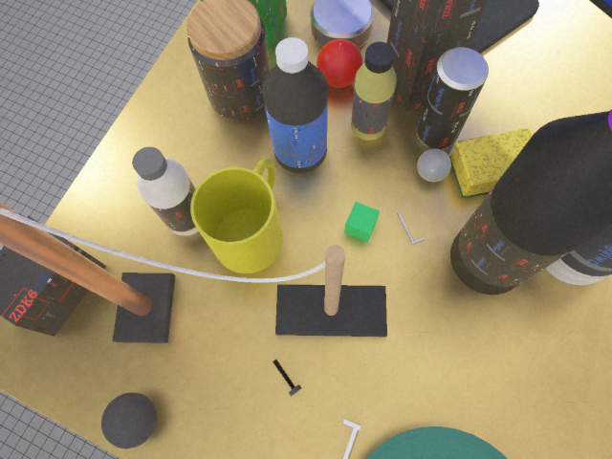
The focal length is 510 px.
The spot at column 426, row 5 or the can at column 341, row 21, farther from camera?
the can at column 341, row 21
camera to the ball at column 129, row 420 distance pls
49.7 cm
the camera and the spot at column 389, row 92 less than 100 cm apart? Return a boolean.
true
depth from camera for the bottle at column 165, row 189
51.0 cm
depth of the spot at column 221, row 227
61.4 cm
